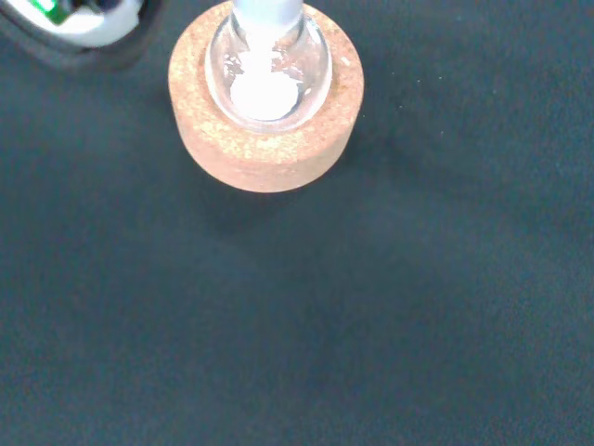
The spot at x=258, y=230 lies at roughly 234 mm from the camera.
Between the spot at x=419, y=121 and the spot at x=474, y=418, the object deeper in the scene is the spot at x=419, y=121.
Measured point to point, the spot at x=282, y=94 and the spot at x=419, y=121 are 72 mm apart.
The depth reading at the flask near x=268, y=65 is 207 mm.
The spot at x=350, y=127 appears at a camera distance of 227 mm.
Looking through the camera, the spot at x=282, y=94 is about 219 mm away.
